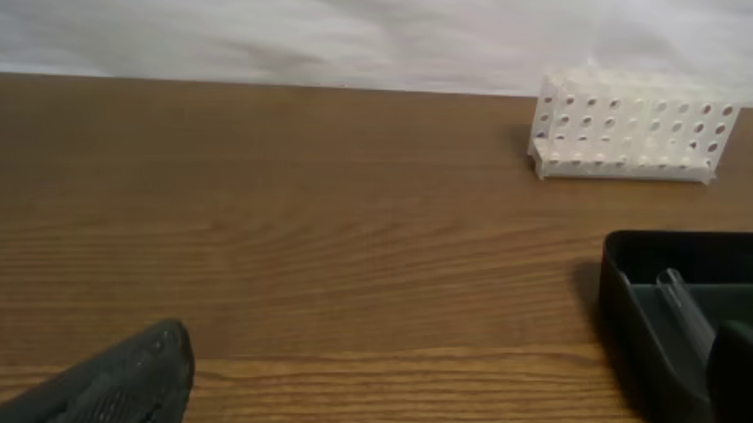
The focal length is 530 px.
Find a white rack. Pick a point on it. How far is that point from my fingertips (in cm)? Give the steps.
Where the fingertips would meet: at (448, 353), depth ≈ 9.7 cm
White rack: at (629, 126), depth ≈ 48.6 cm
Forward = object depth - fingertip depth = 48.6 - 9.7 = 38.9 cm
Right of the fingertips ≈ 16.7 cm
Down from the fingertips ≈ -6.5 cm
Total distance = sqrt(forward^2 + right^2 + down^2) = sqrt(38.9^2 + 16.7^2 + (-6.5)^2) = 42.8 cm
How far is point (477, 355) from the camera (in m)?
0.317
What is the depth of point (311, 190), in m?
0.444
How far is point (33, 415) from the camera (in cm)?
6.4
